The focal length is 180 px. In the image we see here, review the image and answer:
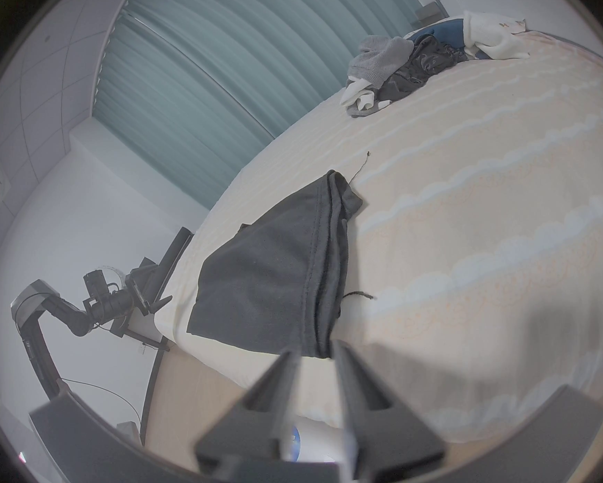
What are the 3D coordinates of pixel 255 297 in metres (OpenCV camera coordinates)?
(-0.048, 0.057, 0.179)

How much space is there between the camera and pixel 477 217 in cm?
8.5

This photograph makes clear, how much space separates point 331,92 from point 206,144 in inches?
55.48

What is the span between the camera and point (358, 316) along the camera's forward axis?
0.355 feet

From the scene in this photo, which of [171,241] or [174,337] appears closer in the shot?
[174,337]

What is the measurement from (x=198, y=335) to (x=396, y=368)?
30.1cm

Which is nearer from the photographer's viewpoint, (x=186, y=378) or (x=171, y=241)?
(x=186, y=378)

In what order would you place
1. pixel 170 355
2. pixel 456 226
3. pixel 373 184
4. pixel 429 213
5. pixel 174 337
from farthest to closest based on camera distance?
1. pixel 170 355
2. pixel 174 337
3. pixel 373 184
4. pixel 429 213
5. pixel 456 226

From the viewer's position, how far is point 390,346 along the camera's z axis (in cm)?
8.3

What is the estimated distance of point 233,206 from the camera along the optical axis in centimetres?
68.6

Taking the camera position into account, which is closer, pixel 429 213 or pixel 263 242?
pixel 429 213

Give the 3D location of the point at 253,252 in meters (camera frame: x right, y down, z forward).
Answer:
(-0.059, 0.014, 0.218)

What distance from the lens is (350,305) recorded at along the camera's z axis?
0.385ft

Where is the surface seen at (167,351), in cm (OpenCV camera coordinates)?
(-184.8, 145.4, 185.6)

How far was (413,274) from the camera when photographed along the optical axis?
0.323ft

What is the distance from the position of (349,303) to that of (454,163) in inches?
6.00

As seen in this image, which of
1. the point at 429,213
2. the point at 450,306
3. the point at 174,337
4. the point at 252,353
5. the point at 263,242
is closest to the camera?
the point at 450,306

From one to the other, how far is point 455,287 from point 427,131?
7.70 inches

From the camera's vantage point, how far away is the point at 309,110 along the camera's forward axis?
1370 mm

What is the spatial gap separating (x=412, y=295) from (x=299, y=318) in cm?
8.4

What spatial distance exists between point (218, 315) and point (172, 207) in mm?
2655

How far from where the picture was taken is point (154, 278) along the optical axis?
1784 mm

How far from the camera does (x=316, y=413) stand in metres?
0.093
